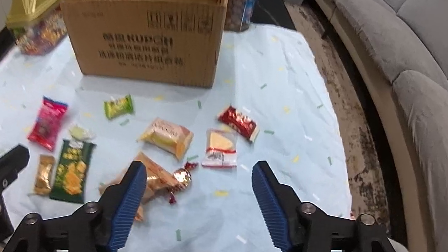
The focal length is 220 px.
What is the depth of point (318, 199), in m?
0.244
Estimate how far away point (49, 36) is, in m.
0.373
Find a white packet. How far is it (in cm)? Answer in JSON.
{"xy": [220, 149], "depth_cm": 27.9}
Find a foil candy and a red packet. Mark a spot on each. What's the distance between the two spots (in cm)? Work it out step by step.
Foil candy: pixel (181, 177), depth ≈ 24.7 cm
Red packet: pixel (237, 123), depth ≈ 29.7 cm
Gap in the image plane ≈ 9.5 cm
Depth gap = 29.7 − 24.7 = 5.0 cm
Straight-line distance = √(gap in the image plane² + depth gap²) = √(9.5² + 5.0²) = 10.7 cm
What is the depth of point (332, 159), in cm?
28.1
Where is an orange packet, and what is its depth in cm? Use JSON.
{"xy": [153, 177], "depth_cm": 22.1}
